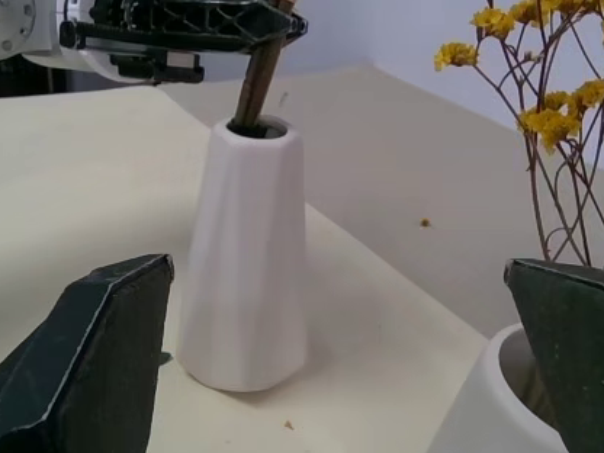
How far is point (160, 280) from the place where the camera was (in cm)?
9.7

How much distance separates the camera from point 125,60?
295mm

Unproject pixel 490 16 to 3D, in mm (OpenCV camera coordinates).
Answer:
(57, -64, 173)

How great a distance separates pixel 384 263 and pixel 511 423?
328mm

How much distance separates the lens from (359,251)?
49.7 cm

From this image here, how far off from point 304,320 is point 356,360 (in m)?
0.063

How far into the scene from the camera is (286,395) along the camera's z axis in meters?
0.350

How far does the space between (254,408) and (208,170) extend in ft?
0.476

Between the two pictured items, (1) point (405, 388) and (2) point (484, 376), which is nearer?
(2) point (484, 376)

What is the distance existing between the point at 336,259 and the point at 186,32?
0.839 feet

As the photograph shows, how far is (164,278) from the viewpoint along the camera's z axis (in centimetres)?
10.1

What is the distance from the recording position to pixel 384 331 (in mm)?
412

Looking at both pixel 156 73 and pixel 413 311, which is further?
pixel 413 311

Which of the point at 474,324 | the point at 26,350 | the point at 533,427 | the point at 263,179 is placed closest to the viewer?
the point at 26,350

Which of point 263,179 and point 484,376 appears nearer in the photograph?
point 484,376

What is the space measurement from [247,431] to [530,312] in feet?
0.839

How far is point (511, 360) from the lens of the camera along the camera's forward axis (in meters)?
0.184

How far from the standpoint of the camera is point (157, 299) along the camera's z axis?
9.5 centimetres

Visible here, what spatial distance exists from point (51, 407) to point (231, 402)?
0.294m

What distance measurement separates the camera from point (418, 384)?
1.222 feet

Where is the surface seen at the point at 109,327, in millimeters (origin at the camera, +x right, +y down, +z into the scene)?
(-24, 13, 71)

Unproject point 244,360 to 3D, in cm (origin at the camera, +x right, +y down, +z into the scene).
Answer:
(-3.2, 7.5, 32.1)

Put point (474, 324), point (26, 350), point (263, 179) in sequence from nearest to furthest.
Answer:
point (26, 350) → point (263, 179) → point (474, 324)
